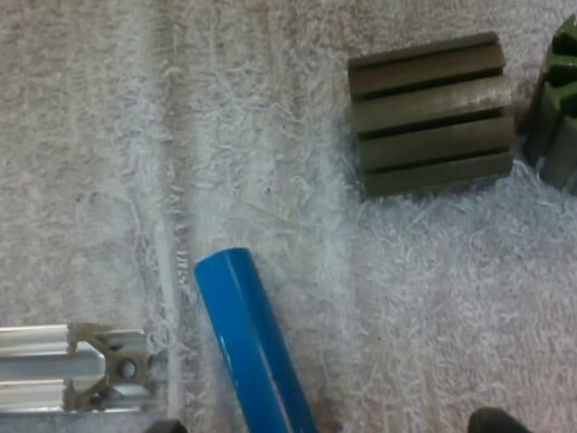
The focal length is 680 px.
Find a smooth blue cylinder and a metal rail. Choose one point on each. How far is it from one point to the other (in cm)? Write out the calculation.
Smooth blue cylinder: pixel (256, 363), depth: about 18.9 cm
Metal rail: pixel (39, 369), depth: about 19.2 cm
Difference across the image: about 6.1 cm
Depth difference = 19.2 - 18.9 = 0.3 cm
Distance = sqrt(difference across the image^2 + depth difference^2) = sqrt(6.1^2 + 0.3^2) = 6.1 cm
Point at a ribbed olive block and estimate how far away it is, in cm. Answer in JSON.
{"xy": [431, 113], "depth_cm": 17.6}
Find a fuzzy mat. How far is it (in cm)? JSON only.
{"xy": [62, 144], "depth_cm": 23.3}
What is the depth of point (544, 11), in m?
0.215
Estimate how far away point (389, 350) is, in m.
0.197
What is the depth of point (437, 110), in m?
0.176
